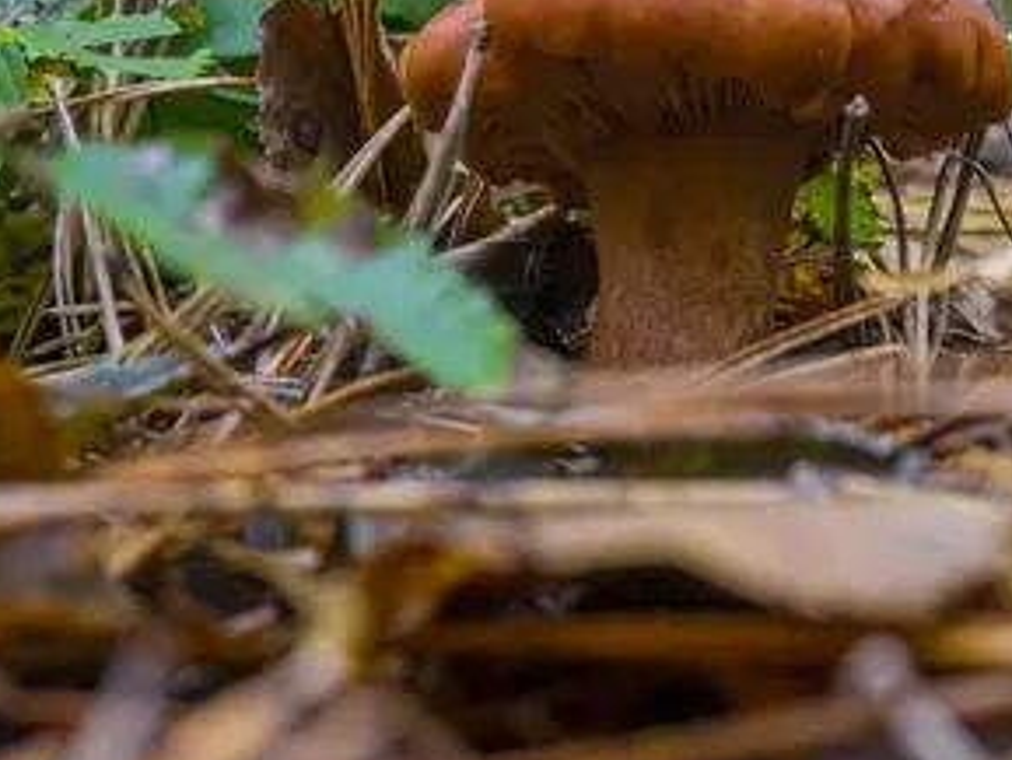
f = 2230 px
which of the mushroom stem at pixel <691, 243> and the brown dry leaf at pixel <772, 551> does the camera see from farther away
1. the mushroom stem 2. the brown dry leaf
1.
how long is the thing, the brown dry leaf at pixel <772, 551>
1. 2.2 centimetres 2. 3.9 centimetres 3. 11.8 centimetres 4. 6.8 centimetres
2.
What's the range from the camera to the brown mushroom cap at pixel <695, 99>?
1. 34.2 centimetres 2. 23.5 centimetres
2.
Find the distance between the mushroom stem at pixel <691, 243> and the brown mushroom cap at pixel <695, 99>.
1.8 centimetres
